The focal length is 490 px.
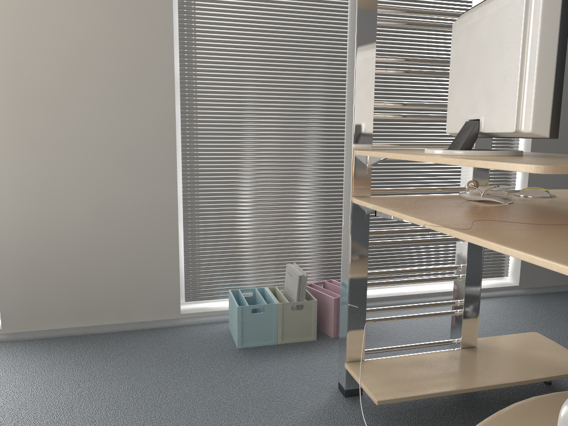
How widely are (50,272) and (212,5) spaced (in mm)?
1454

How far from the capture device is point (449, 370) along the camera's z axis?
1.70 metres

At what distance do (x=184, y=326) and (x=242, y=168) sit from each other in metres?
0.83

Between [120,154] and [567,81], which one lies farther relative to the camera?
[567,81]

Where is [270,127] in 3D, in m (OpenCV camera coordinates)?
(-0.07, -0.43, 2.49)

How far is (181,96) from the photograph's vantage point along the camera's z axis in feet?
7.72

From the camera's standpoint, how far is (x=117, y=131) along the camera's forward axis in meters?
2.24

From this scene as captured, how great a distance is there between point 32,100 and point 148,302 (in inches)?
41.3

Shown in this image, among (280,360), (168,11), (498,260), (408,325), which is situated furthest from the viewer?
(498,260)

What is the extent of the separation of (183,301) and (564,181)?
2.32 meters

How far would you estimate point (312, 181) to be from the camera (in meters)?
2.59

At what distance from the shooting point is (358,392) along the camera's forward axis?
1.79m

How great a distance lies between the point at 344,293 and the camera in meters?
1.74

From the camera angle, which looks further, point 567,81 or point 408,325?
point 567,81

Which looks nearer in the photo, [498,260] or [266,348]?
[266,348]

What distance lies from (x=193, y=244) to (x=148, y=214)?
28 centimetres

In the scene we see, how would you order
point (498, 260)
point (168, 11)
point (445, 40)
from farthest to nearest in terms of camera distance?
point (498, 260) → point (445, 40) → point (168, 11)

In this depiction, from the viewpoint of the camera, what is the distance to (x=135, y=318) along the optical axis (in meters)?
2.39

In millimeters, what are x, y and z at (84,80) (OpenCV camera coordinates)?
(-882, -586, 2169)

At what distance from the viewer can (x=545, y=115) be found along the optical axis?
1.05 m

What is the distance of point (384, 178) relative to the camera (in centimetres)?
270

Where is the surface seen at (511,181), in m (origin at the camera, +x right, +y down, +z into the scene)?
(1.35, -0.19, 2.92)

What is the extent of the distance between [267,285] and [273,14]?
1373mm
